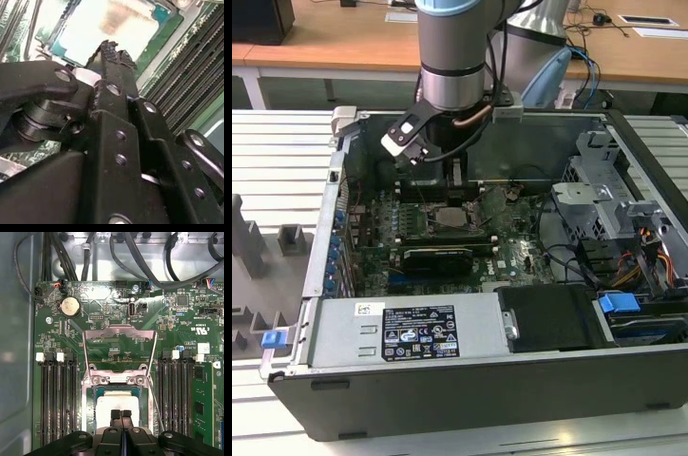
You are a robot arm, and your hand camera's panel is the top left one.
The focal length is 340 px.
In this image, the depth of the cpu located at (109, 20) is roughly 174 mm.
As for the spot at (48, 18) and the spot at (119, 134), the farther away is the spot at (48, 18).
Of the spot at (39, 70) and the spot at (207, 73), the shallower in depth is the spot at (39, 70).
In this image, the depth of the spot at (177, 209) is roughly 85 mm.
Measured in 3D, the distance from the spot at (119, 134) to the spot at (105, 76) is 44 mm.
Of the spot at (105, 76) and the spot at (21, 131), the one nearer the lens is the spot at (21, 131).
The cpu located at (109, 20) and the spot at (207, 73) are 69 mm apart.
